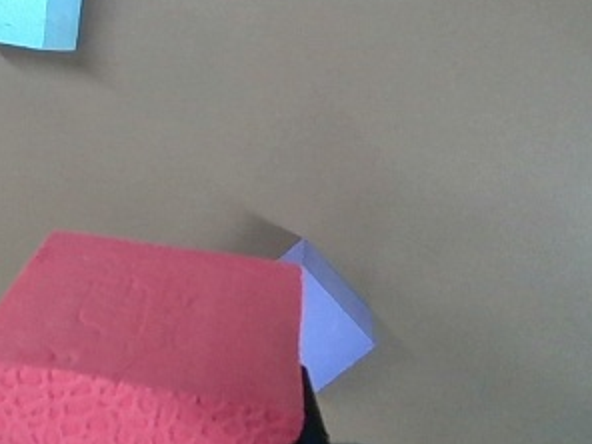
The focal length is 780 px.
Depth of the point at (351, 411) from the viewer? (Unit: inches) About 20.1 in
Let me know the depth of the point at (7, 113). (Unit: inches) About 18.6 in
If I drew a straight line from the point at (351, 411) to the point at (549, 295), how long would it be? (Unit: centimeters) About 13.9 cm
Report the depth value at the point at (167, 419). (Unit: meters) About 0.130 m
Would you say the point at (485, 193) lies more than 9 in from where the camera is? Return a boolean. True
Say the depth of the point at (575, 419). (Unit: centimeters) About 50.9 cm
